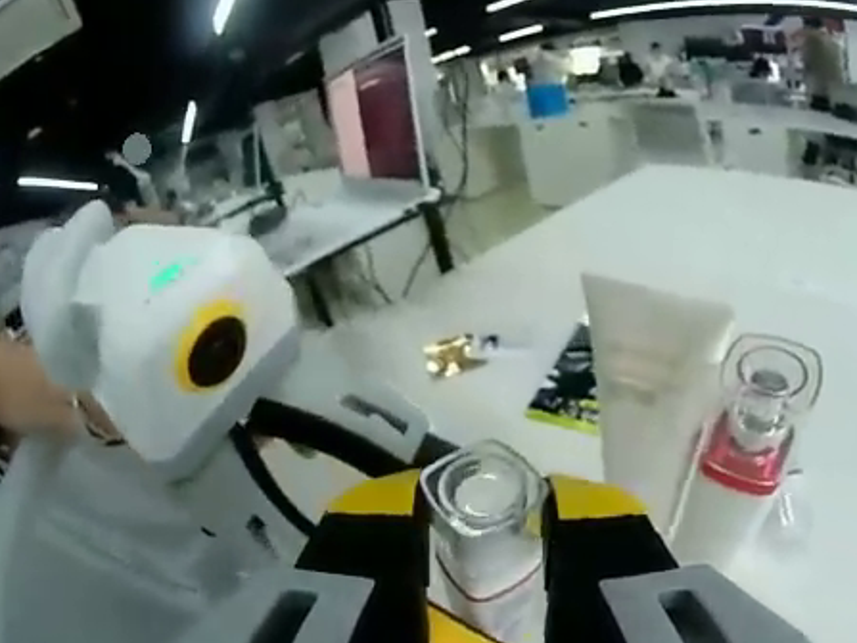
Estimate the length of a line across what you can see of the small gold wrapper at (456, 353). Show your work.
True size ≈ 5.6 cm
Edge pixels: (426, 364), (474, 348)
Apparent size = √((474 - 426)² + (364 - 348)²) = 51 px
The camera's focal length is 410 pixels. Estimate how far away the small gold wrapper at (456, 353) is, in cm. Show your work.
Distance from the camera = focal length × true size / apparent size = 410 × 5.6 / 51 = 45.0 cm
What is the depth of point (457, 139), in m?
3.535
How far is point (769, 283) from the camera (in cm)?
43.7
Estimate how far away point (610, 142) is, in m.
2.294
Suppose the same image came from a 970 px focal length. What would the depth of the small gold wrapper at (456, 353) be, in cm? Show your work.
Distance from the camera = focal length × true size / apparent size = 970 × 5.6 / 51 = 106.5 cm
